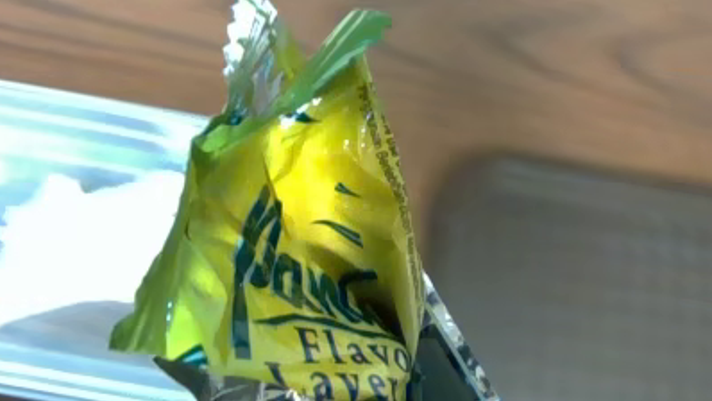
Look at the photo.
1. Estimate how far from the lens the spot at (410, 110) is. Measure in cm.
The spot at (410, 110) sits about 40 cm away.
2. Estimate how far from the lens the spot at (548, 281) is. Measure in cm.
The spot at (548, 281) sits about 36 cm away.
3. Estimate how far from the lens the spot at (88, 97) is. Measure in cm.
The spot at (88, 97) sits about 40 cm away.
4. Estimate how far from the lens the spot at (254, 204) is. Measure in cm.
The spot at (254, 204) sits about 8 cm away.
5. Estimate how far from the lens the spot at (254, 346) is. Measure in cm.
The spot at (254, 346) sits about 8 cm away.
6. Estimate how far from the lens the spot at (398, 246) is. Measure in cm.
The spot at (398, 246) sits about 8 cm away.
